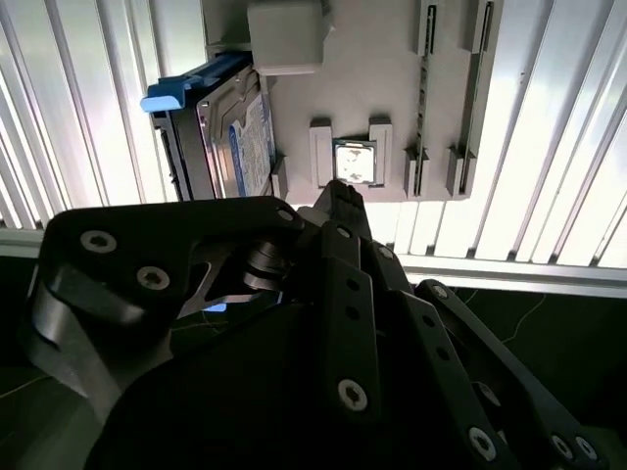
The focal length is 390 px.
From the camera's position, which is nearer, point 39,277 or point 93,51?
point 39,277

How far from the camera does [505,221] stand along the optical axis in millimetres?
358

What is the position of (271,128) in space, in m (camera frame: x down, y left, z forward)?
(-0.083, 0.032, 0.307)

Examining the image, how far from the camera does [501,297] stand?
55.41 inches

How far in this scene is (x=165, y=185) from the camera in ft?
1.184

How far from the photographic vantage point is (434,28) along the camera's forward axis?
0.840 ft

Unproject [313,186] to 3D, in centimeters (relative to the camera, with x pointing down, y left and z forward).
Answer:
(-4.0, -0.1, 33.5)

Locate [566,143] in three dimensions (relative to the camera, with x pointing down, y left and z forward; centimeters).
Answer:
(-7.4, -20.9, 31.5)

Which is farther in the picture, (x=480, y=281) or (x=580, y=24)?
(x=480, y=281)

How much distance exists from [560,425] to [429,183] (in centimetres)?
26.8

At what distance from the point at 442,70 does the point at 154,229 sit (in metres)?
0.269

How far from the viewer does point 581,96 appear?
0.295 metres

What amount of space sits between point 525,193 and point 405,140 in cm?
12.3

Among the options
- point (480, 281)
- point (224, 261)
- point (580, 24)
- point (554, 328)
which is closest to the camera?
point (224, 261)

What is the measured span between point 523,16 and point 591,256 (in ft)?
0.769

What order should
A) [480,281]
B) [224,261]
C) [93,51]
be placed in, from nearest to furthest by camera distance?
[224,261] < [93,51] < [480,281]

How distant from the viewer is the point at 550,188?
1.106ft

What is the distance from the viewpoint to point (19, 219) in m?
0.393

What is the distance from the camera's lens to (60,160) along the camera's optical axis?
35.4 cm

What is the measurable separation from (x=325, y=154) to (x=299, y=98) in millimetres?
48

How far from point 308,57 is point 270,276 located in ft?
0.325

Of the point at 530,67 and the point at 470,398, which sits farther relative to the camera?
the point at 530,67

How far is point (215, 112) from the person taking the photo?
181 millimetres
